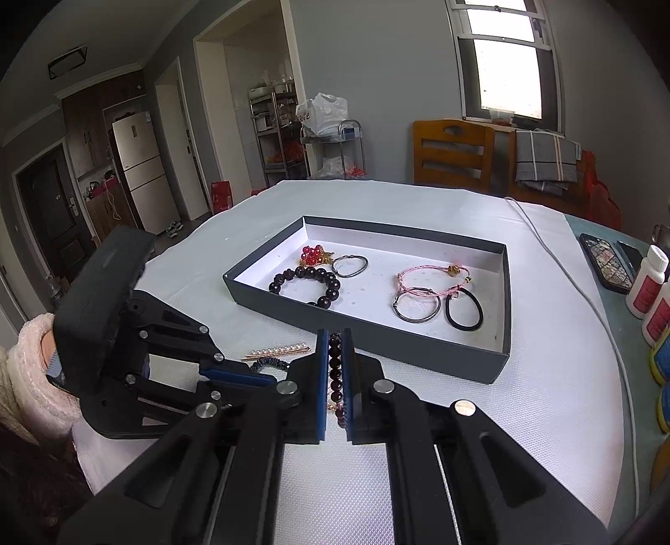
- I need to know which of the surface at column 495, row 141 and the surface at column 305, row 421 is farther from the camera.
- the surface at column 495, row 141
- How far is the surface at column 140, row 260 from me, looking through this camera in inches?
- roughly 4.4in
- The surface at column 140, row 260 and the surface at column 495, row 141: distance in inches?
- roughly 49.1in
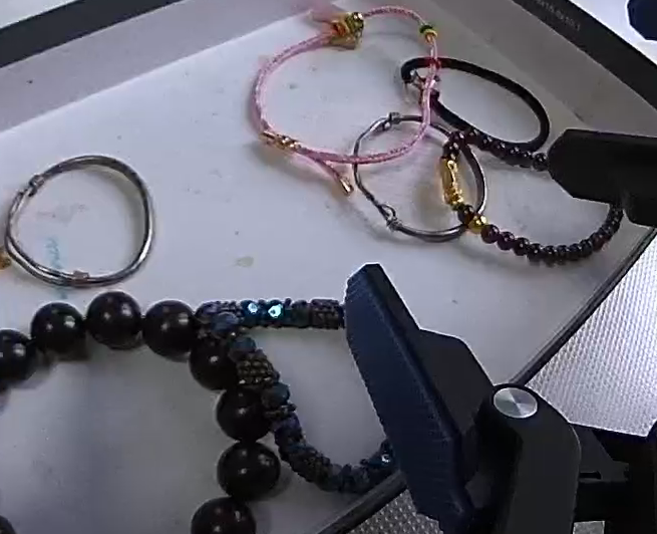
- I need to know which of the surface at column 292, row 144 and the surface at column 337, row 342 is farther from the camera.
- the surface at column 292, row 144
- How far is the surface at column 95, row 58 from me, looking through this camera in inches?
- roughly 7.5in
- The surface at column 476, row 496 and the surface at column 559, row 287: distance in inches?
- roughly 5.0in
